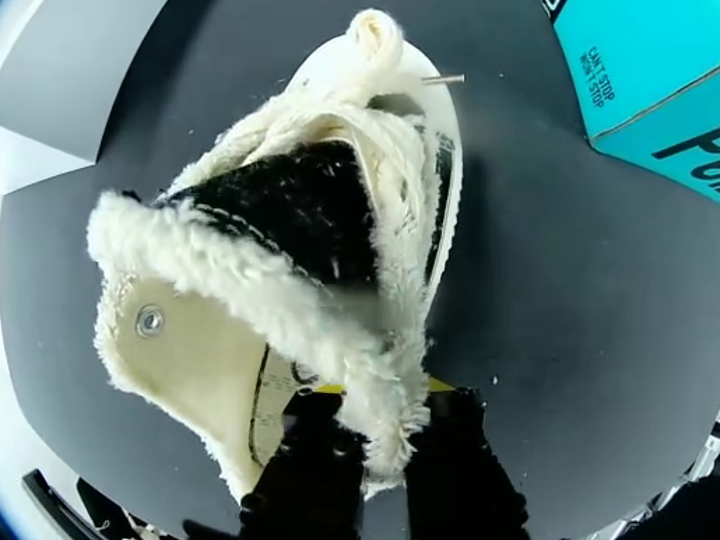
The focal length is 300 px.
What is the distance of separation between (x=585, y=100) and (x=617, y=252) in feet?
0.370

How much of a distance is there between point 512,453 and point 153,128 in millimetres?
346

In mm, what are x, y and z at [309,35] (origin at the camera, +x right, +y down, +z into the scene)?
(-40, -163, 157)

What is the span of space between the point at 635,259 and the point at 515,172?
12.2 centimetres

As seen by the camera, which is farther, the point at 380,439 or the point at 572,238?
the point at 572,238

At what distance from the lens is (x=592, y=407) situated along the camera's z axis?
0.489 ft

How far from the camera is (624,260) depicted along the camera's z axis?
14.7cm

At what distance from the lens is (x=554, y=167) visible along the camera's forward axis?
15.0 cm

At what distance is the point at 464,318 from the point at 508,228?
5.7 centimetres

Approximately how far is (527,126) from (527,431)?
7.94 inches

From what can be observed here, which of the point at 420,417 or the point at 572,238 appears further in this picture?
the point at 572,238

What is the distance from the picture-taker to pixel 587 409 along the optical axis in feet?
0.489

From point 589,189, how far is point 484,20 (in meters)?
0.153

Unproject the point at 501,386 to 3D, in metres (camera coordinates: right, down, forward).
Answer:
(0.083, 0.071, 0.152)

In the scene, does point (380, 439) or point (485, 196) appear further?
point (485, 196)

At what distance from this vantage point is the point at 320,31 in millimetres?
157

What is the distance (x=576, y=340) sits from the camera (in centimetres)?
14.9

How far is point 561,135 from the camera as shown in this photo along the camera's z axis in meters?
0.149

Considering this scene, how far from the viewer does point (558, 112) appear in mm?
149

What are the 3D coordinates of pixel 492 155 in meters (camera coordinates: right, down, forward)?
(0.077, -0.067, 0.152)

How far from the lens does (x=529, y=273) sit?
0.151m
